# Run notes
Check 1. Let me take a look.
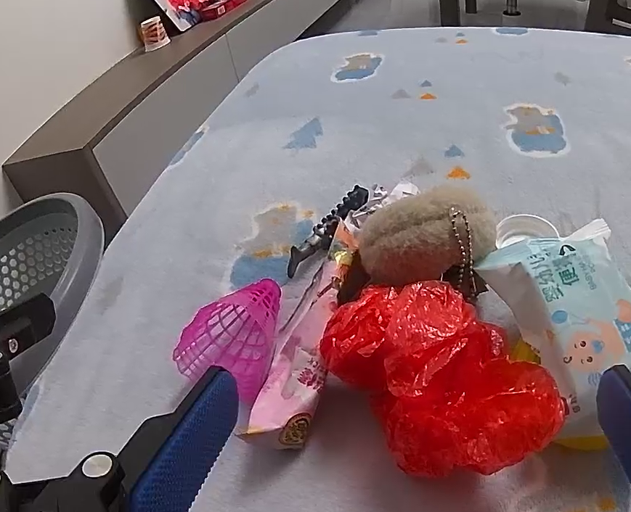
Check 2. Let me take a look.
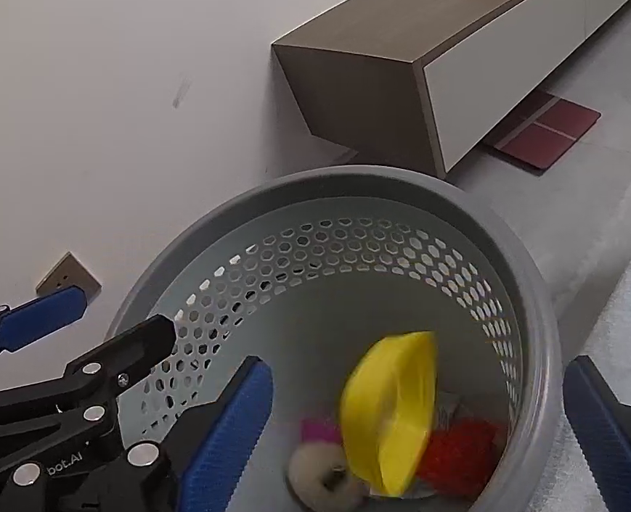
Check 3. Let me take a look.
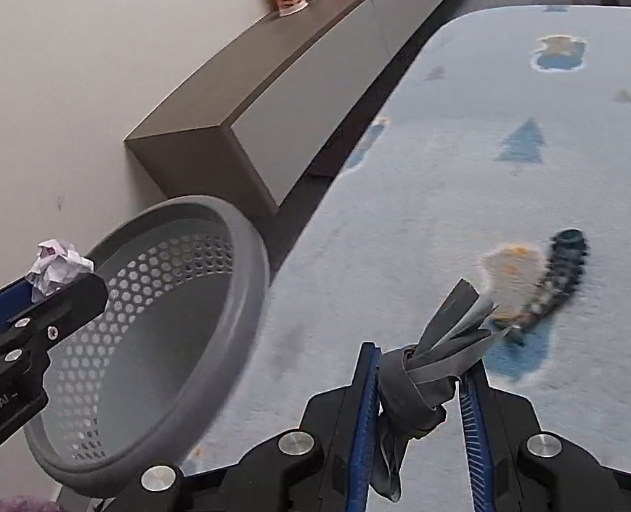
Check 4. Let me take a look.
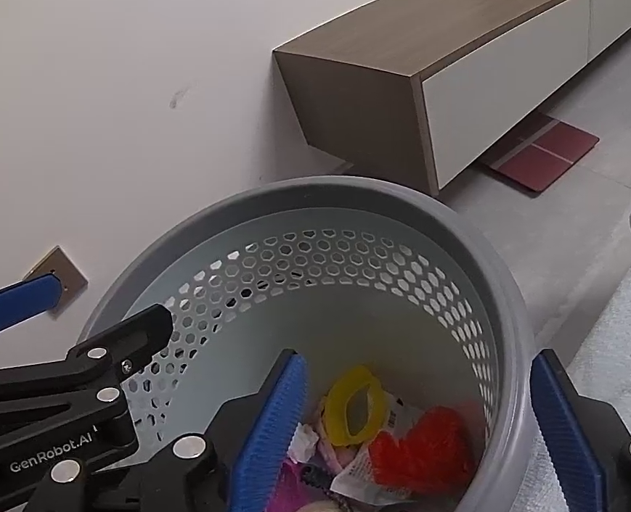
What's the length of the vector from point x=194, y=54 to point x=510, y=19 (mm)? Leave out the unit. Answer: 493
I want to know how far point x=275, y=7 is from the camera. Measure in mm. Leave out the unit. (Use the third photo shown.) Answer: 1110
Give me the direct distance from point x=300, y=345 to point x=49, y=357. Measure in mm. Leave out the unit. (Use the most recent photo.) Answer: 560
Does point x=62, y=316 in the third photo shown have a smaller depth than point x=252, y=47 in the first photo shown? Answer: Yes
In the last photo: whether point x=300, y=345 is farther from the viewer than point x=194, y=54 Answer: No
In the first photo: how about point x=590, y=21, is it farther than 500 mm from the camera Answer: Yes
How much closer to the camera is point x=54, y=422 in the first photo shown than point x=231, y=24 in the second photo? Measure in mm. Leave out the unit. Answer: 410
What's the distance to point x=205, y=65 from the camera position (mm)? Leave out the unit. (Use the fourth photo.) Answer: 658
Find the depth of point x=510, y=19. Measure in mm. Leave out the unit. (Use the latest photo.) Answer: 569
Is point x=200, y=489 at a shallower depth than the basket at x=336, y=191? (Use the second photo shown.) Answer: Yes
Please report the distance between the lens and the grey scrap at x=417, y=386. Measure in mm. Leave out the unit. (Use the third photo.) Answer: 99
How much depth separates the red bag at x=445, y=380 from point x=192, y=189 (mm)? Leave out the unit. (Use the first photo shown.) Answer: 225
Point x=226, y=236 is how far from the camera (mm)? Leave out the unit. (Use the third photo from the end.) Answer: 313
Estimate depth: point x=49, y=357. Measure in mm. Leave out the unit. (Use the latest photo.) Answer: 675
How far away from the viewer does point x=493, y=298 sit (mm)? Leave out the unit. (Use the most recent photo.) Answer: 183
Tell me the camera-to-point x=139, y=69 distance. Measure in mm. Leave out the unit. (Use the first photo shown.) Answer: 945
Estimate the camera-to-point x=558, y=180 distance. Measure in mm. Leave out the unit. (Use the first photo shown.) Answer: 285
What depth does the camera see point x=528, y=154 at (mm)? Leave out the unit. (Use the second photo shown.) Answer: 846
